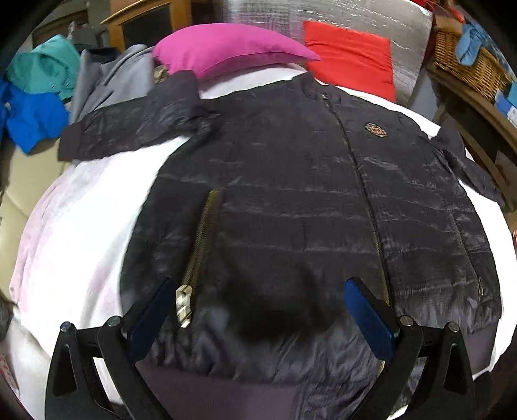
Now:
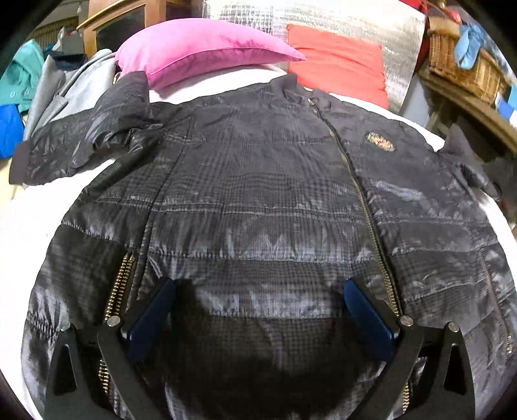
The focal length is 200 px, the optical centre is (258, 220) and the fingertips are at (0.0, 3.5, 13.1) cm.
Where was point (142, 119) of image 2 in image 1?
[206, 110]
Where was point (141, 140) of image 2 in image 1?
[209, 125]
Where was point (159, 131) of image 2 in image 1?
[220, 119]
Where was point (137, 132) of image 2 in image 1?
[204, 119]
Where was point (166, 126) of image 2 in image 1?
[222, 115]
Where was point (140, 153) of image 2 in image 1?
[210, 134]
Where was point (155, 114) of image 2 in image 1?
[212, 106]
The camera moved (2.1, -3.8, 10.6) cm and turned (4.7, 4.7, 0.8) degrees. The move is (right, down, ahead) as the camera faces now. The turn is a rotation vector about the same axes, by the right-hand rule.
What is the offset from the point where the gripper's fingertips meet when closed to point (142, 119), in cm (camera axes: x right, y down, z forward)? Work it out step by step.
Match in image 1: (206, 110)
Lens distortion: too large to triangulate
Depth by eye ~ 18.3 cm
Right of the camera ~ -13.6 cm
Down from the camera ~ -11.9 cm
From the fingertips = (right, down, depth) - fingertips = (-13.6, -11.9, 18.3) - (0.0, 3.5, 13.1) = (-13.6, -15.4, 5.2) cm
Between the fingers? no
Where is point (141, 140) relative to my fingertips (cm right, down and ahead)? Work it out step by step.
Match in image 1: (209, 125)
Lens distortion: too large to triangulate
Depth by eye ~ 17.0 cm
Right of the camera ~ -12.2 cm
Down from the camera ~ -8.3 cm
From the fingertips = (right, down, depth) - fingertips = (-12.2, -8.3, 17.0) - (0.0, 3.5, 13.1) = (-12.2, -11.8, 3.9) cm
Between the fingers? no
